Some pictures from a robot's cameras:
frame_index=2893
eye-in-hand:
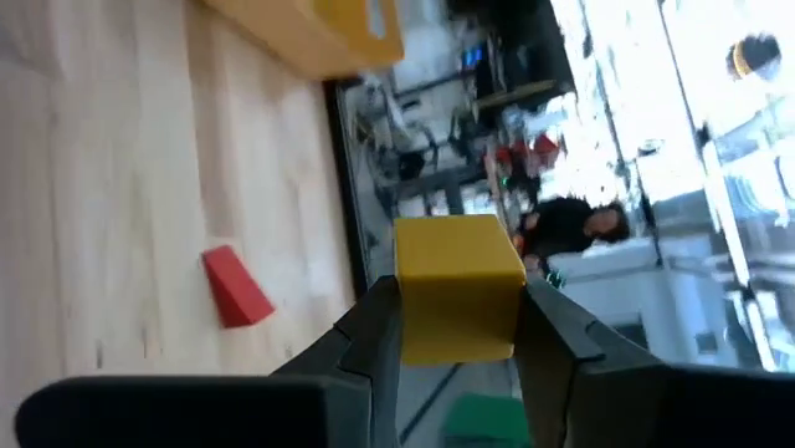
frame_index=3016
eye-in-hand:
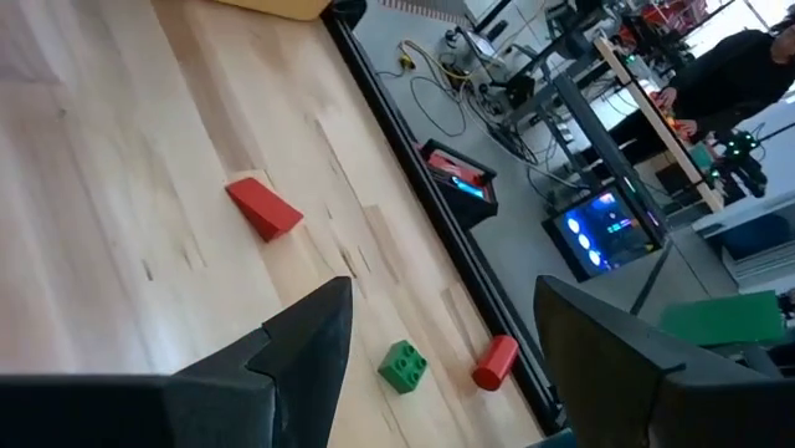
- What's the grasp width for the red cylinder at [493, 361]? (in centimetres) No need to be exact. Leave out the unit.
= 3
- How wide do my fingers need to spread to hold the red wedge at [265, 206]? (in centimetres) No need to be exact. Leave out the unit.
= 3
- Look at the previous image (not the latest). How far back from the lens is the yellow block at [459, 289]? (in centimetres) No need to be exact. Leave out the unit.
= 10
